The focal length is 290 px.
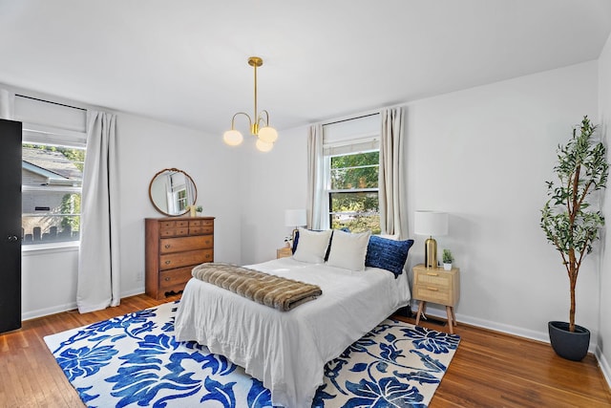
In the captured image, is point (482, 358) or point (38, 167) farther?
point (38, 167)

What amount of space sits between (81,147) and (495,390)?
5.09 metres

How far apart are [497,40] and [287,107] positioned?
94.8 inches

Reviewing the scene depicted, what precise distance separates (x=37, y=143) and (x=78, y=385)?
116 inches

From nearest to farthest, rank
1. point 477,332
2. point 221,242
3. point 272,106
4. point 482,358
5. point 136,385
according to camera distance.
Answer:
point 136,385, point 482,358, point 477,332, point 272,106, point 221,242

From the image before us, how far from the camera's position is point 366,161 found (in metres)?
4.27

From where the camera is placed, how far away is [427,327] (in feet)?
10.5

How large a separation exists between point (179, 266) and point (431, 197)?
12.0 ft

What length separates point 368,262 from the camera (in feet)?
11.4

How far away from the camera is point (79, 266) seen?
3.71 meters

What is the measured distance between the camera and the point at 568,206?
256cm

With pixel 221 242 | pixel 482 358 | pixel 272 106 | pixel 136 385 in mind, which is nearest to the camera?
pixel 136 385

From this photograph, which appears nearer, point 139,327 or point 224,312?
point 224,312

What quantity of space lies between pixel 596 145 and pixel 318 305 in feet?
9.44

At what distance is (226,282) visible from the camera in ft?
8.36

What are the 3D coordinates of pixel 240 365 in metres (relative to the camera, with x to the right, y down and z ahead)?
(-0.51, 1.27, 2.30)

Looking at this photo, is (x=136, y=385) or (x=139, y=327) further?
(x=139, y=327)

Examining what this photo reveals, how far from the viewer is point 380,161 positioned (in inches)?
153

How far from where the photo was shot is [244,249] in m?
5.76

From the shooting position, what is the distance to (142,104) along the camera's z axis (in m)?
3.84

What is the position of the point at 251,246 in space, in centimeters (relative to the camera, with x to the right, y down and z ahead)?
(-104, 81, 562)

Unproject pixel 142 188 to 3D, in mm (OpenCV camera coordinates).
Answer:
(-2475, -232, 4441)

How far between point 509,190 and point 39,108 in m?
5.43
